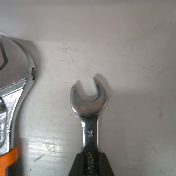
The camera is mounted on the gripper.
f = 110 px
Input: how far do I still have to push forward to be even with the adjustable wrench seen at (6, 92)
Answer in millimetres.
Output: roughly 12 millimetres
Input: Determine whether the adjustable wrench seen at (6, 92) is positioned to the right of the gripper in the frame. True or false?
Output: false
